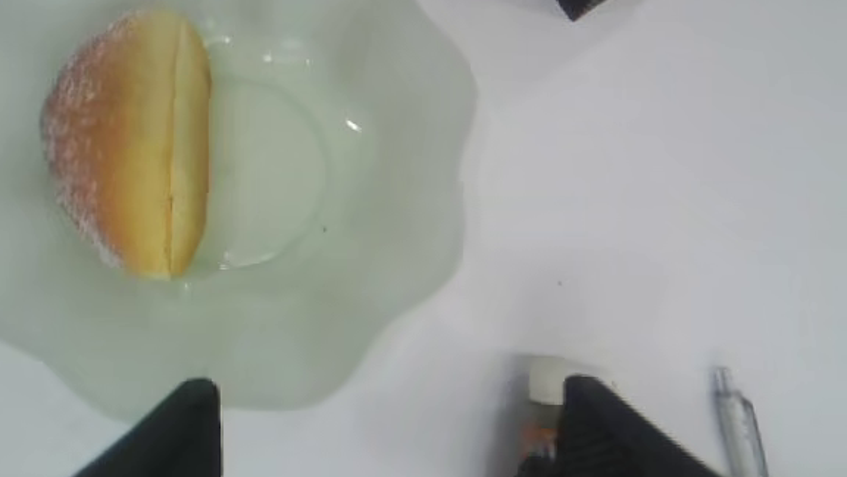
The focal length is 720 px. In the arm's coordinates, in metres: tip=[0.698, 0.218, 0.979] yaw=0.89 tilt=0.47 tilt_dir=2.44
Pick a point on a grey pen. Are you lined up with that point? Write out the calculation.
Grey pen: at (734, 410)
Going straight down, the gripper lands at: (379, 354)
Gap right in the picture ≈ 0.161 m
Gap up in the picture ≈ -0.023 m
Picture right, in the arm's axes = (cos(yaw), sin(yaw)) = (cos(0.89), sin(0.89)) = (0.629, 0.777)
Picture up, in the arm's axes = (-sin(yaw), cos(yaw)) = (-0.777, 0.629)
Move = gap right × picture right + gap up × picture up = 0.161 × (0.629, 0.777) + (-0.023) × (-0.777, 0.629) = (0.119, 0.111) m
New position = tip + move = (0.698, 0.218) + (0.119, 0.111) = (0.817, 0.329) m
Length of the move = √(0.119² + 0.111²) = 0.163 m
Lined up (within 0.02 m)? 0.163 ≥ 0.02, so no
